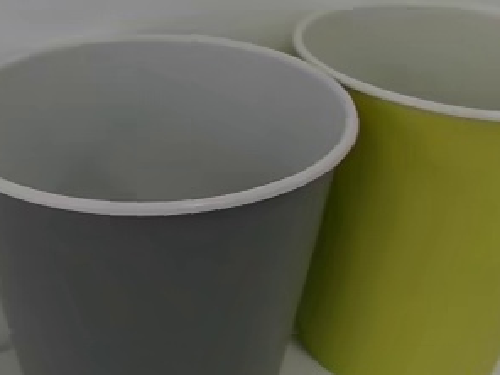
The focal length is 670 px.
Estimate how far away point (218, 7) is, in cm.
43.9
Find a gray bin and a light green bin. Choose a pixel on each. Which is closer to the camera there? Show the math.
Gray bin: at (156, 347), depth: about 31.5 cm
Light green bin: at (433, 242), depth: about 38.3 cm
Depths: 31.5 < 38.3
Answer: gray bin
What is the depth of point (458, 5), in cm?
48.3
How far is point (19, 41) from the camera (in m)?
0.394
